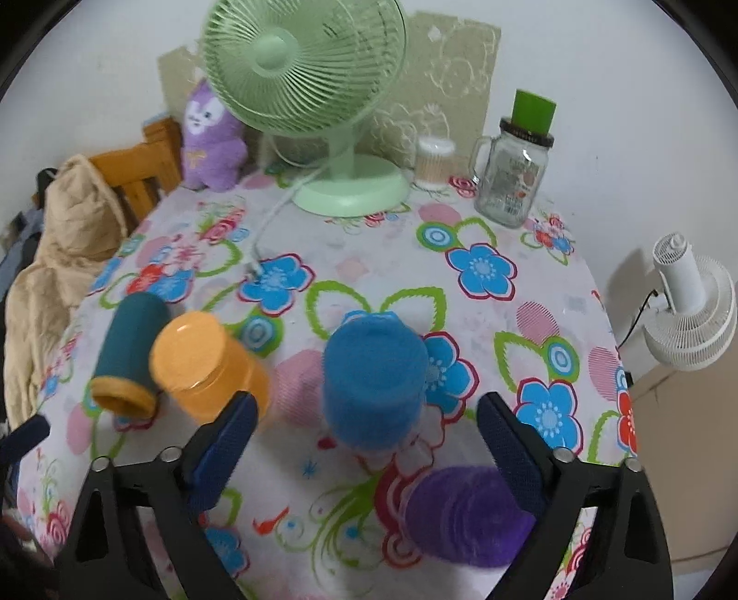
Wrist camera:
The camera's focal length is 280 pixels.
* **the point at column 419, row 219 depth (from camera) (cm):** 34.5
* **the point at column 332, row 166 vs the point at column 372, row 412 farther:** point at column 332, row 166
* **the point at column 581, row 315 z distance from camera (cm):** 25.9
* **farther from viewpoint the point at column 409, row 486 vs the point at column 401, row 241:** point at column 401, row 241
